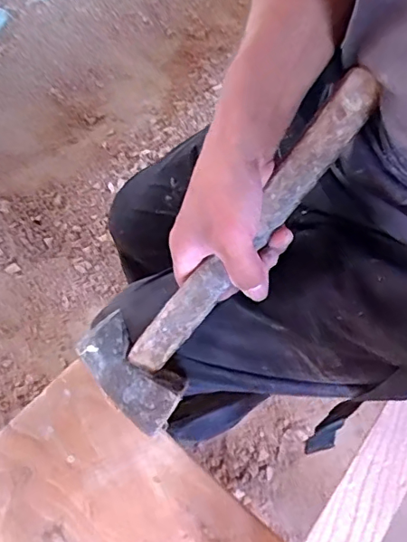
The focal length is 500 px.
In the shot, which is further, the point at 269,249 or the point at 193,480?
the point at 193,480

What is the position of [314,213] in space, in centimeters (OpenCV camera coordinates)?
(9.6, -5.2, 44.0)

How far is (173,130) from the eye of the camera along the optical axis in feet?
4.400

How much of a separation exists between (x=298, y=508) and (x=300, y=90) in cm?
73.3

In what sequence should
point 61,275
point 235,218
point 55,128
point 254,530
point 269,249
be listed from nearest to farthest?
1. point 235,218
2. point 269,249
3. point 254,530
4. point 61,275
5. point 55,128

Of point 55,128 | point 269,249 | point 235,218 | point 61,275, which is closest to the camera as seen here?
point 235,218

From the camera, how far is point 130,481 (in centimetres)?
44.0

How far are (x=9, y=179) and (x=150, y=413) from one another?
1.059 metres

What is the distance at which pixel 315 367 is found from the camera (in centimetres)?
39.0

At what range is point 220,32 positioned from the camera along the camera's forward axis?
1583mm

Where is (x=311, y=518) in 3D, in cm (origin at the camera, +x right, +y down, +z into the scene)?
(17.3, 39.4, 88.1)

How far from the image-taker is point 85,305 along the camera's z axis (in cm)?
108.3

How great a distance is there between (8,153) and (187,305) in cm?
109.0

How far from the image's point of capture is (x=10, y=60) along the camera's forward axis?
139.4 cm

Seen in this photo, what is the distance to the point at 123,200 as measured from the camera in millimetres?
616

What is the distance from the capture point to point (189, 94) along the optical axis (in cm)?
142.0

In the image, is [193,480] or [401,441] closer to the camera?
[401,441]

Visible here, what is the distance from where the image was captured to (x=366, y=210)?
0.387m

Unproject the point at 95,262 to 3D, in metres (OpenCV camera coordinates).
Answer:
(-0.240, -0.021, 1.113)

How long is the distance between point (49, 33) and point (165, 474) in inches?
56.64

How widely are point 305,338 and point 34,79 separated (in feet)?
4.312

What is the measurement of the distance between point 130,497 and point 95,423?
67 mm

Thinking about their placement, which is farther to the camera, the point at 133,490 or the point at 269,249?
the point at 133,490
